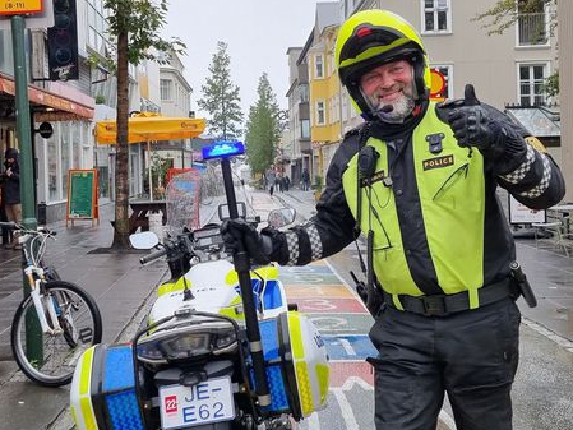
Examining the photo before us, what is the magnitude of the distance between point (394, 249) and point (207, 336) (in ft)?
2.44

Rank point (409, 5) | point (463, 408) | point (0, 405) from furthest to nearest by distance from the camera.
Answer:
point (409, 5), point (0, 405), point (463, 408)

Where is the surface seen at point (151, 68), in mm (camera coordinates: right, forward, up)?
(-10054, 55773, 10910)

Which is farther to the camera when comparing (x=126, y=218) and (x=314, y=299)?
(x=126, y=218)

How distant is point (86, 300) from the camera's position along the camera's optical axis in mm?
5942

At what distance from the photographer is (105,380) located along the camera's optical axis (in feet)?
9.01

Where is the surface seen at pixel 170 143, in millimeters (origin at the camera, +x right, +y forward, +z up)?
(-3970, 25747, 2443)

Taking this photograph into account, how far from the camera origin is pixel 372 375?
583cm

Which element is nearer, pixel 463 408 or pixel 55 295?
pixel 463 408

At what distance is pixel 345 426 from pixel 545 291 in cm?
554

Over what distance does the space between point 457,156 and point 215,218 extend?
259 cm

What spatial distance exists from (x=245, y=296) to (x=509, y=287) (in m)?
0.93

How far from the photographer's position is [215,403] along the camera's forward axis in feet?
8.87

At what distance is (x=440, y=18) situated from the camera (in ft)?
111

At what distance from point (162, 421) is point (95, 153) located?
30.0m

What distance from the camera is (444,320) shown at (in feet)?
8.49

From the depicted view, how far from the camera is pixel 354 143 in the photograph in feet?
9.51

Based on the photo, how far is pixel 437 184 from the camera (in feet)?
8.46

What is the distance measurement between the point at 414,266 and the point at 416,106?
1.90 feet

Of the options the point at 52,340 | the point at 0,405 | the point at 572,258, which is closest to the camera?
the point at 0,405

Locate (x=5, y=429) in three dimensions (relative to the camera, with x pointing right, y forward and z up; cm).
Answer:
(-172, 462, -132)

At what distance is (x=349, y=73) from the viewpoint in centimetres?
286
